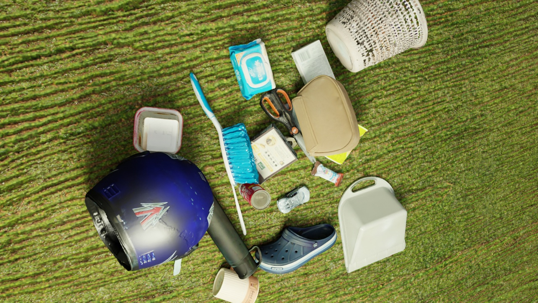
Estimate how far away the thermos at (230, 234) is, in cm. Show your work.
Opposite edges: (213, 202), (256, 269)
Physical size across the line of sight ≈ 21.1 cm
Size in pixels = √((256 - 213)² + (269 - 202)²) = 80 px
Focal length ≈ 390 px
Depth = focal length × physical size / size in pixels = 390 × 21.1 / 80 = 102.9 cm
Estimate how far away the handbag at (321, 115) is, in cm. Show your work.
Opposite edges: (313, 78), (338, 153)
Physical size across the line of sight ≈ 20.7 cm
Size in pixels = √((338 - 313)² + (153 - 78)²) = 79 px
Depth = focal length × physical size / size in pixels = 390 × 20.7 / 79 = 102.2 cm
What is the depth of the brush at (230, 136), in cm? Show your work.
Opposite edges: (193, 73), (239, 184)
Physical size across the line of sight ≈ 30.3 cm
Size in pixels = √((239 - 193)² + (184 - 73)²) = 120 px
Depth = focal length × physical size / size in pixels = 390 × 30.3 / 120 = 98.5 cm
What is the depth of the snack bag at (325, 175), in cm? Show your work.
Opposite edges: (313, 167), (341, 180)
Physical size across the line of sight ≈ 9.1 cm
Size in pixels = √((341 - 313)² + (180 - 167)²) = 31 px
Depth = focal length × physical size / size in pixels = 390 × 9.1 / 31 = 114.5 cm
